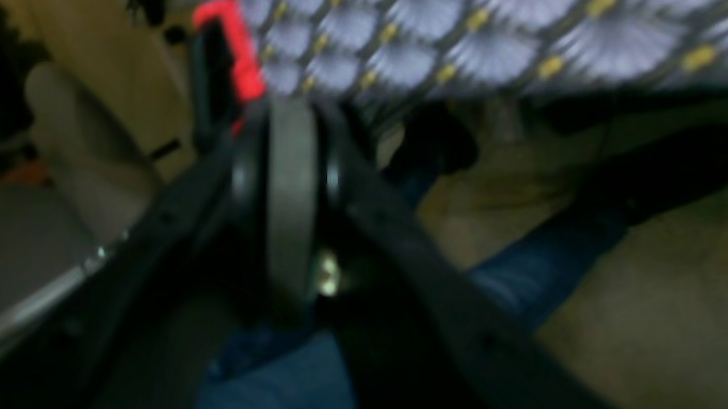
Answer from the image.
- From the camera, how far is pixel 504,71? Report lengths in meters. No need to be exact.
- approx. 0.20 meters
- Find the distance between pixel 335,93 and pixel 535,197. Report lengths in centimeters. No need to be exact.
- approx. 99 centimeters
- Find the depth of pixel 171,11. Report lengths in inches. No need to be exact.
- approx. 41 inches
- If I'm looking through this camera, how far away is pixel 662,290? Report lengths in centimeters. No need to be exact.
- approx. 110 centimeters
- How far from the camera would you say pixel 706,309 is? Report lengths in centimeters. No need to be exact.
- approx. 106 centimeters
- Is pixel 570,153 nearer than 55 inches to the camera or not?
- yep
